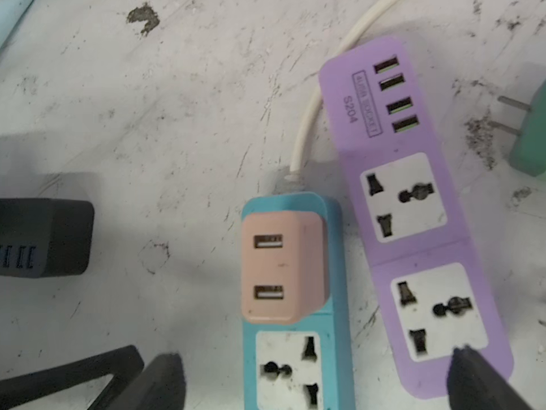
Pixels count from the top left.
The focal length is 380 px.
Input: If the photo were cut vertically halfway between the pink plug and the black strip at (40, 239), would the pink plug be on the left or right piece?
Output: Right
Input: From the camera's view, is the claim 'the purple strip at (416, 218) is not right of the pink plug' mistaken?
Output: Yes
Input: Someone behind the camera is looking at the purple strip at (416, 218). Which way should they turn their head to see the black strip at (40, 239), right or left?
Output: Left
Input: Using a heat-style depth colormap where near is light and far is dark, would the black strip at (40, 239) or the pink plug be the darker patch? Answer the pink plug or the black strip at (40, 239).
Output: The black strip
